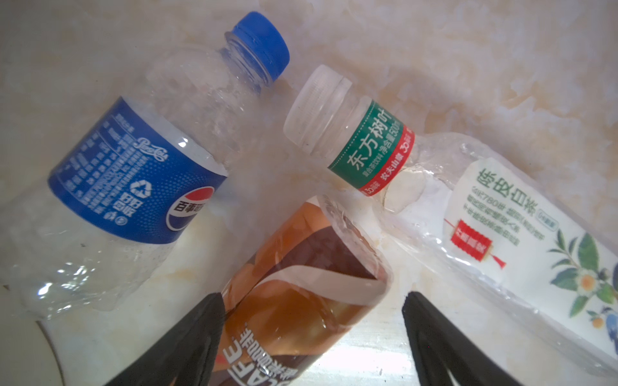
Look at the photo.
[request] Viewed in portrait after an anticlockwise quarter-turn, does the blue label at x=134, y=187 lie toward the top or bottom?
(A) bottom
(B) top
[reply] (A) bottom
[request] Would pushing the brown-labelled bottle at x=301, y=284 to the left, as seen from the camera, move it toward the blue label at x=134, y=187?
(A) yes
(B) no
[reply] (A) yes
[request] If someone at the camera is told to take the leftmost of the two, which do they pick, the brown-labelled bottle at x=301, y=284 or the white tea label at x=501, y=240?
(A) the white tea label
(B) the brown-labelled bottle
[reply] (B) the brown-labelled bottle
[request] Say someone nudges the white tea label at x=501, y=240 straight away from the middle of the picture. Would it slide right or left?
(A) right
(B) left
[reply] (A) right
